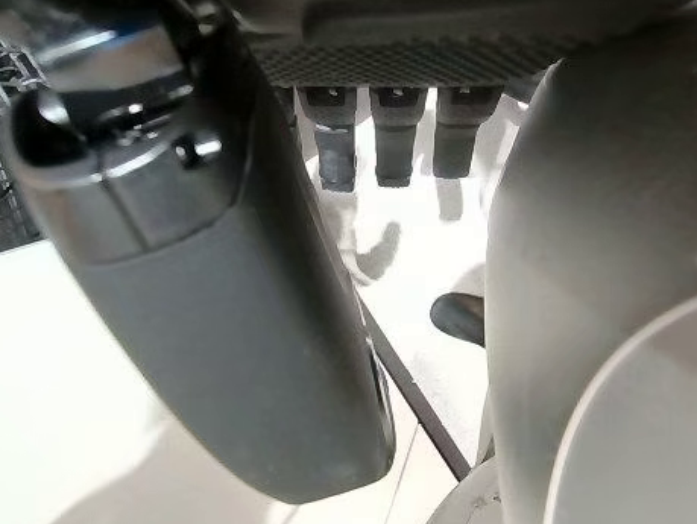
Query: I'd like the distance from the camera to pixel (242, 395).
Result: about 7.1 cm
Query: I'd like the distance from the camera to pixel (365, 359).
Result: about 8.3 cm
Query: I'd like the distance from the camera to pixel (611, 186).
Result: about 7.4 cm
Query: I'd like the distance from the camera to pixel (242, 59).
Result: about 5.8 cm
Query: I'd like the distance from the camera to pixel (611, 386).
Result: about 7.6 cm
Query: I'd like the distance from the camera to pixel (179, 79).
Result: about 5.1 cm
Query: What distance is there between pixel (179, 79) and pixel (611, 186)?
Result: about 6.6 cm
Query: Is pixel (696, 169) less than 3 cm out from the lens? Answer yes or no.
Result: no
